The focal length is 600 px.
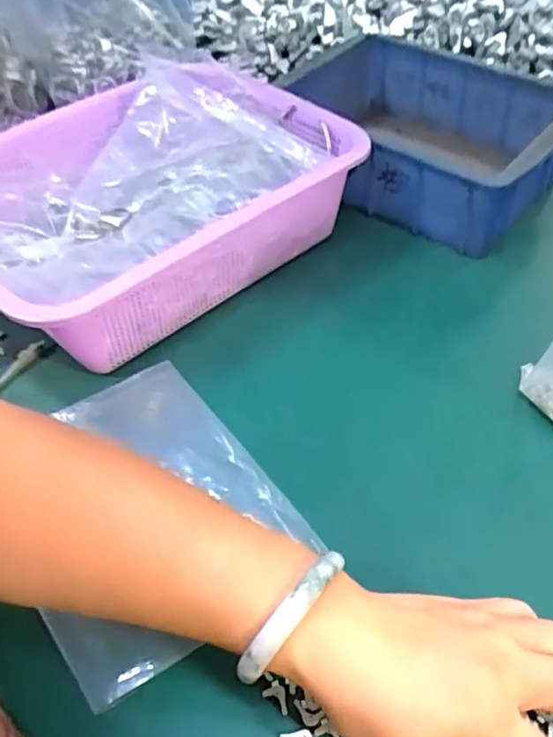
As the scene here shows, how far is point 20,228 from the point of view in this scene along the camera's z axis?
0.52 meters

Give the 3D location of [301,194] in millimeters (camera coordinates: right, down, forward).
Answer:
(22, -116, 466)

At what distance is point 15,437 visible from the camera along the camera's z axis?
253 millimetres

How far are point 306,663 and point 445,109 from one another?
0.59m

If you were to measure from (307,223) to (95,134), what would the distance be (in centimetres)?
19.2

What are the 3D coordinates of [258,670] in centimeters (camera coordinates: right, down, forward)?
(-0.7, 12.2, 22.4)

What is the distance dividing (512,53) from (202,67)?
0.32 metres

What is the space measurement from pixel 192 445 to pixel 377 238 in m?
0.27

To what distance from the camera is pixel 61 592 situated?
0.827 ft

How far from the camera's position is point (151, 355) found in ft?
1.52

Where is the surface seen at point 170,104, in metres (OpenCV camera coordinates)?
(-0.074, -0.189, 0.528)

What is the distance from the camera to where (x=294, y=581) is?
23.2 cm

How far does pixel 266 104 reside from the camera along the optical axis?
22.11 inches

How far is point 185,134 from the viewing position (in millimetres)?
534

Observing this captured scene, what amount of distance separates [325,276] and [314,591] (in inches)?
13.54

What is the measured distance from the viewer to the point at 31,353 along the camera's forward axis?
481 mm

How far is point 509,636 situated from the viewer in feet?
0.75

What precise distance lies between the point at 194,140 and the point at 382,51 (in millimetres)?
245
